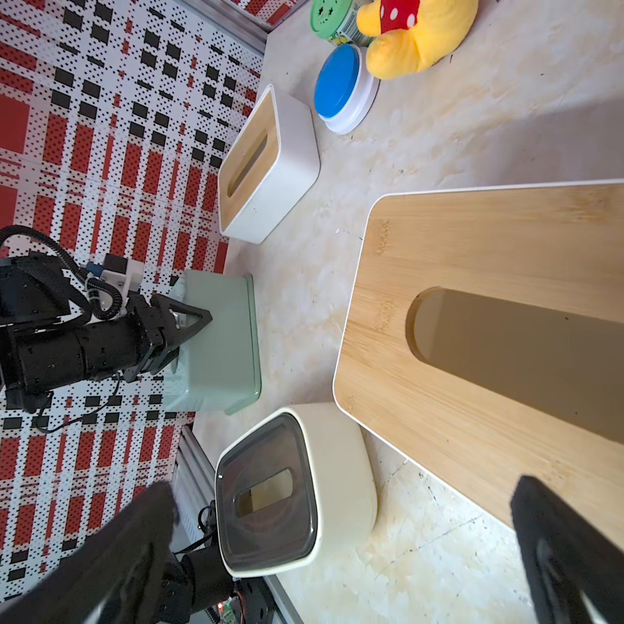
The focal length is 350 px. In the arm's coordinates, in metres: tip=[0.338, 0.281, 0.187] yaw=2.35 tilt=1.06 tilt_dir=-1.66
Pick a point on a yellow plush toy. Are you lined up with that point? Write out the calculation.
Yellow plush toy: at (420, 29)
Going straight down, the gripper lands at: (485, 473)
Offset right in the picture ≈ -0.041 m
Offset up in the picture ≈ 0.295 m
Picture right, in the arm's axes = (cos(yaw), sin(yaw)) = (cos(2.35), sin(2.35)) = (-0.703, 0.711)
Picture up, in the arm's axes = (-sin(yaw), cos(yaw)) = (-0.711, -0.703)
Move = offset right * picture right + offset up * picture up = -0.041 * (-0.703, 0.711) + 0.295 * (-0.711, -0.703) = (-0.181, -0.237) m
Goal = tip + move = (0.338, 0.281) + (-0.181, -0.237) = (0.157, 0.044) m
Distance to move = sqrt((-0.181)^2 + (-0.237)^2) = 0.298 m
Lined up (within 0.02 m)? 0.298 >= 0.02, so no
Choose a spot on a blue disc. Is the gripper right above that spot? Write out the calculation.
Blue disc: at (340, 70)
Going straight down, the gripper lands at: (485, 473)
Offset right in the picture ≈ -0.152 m
Offset up in the picture ≈ 0.355 m
Picture right, in the arm's axes = (cos(yaw), sin(yaw)) = (cos(2.35), sin(2.35)) = (-0.703, 0.711)
Picture up, in the arm's axes = (-sin(yaw), cos(yaw)) = (-0.711, -0.703)
Move = offset right * picture right + offset up * picture up = -0.152 * (-0.703, 0.711) + 0.355 * (-0.711, -0.703) = (-0.146, -0.358) m
Goal = tip + move = (0.338, 0.281) + (-0.146, -0.358) = (0.192, -0.077) m
Distance to move = sqrt((-0.146)^2 + (-0.358)^2) = 0.387 m
Lined up (within 0.02 m)? 0.387 >= 0.02, so no
